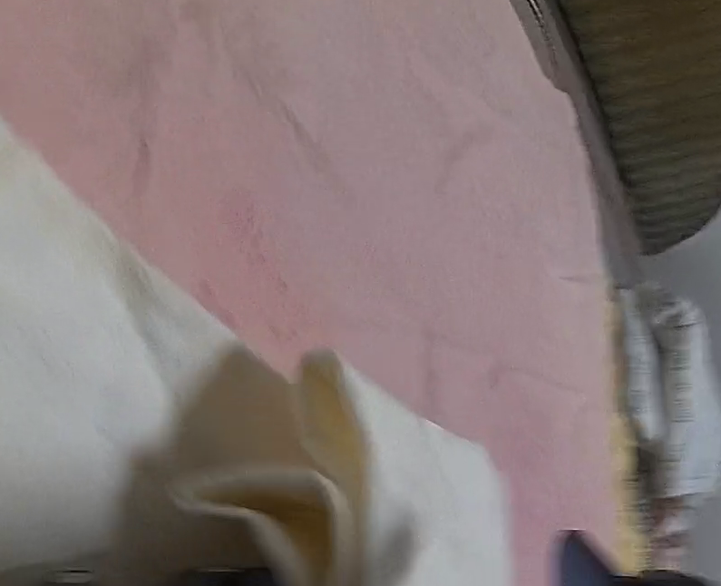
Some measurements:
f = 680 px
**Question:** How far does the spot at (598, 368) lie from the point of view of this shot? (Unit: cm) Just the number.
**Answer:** 67.8

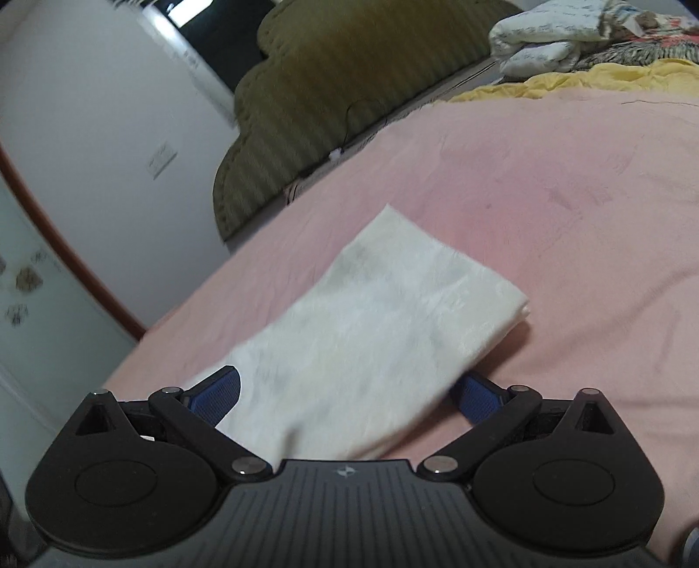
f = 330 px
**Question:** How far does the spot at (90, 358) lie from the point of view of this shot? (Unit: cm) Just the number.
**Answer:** 122.8

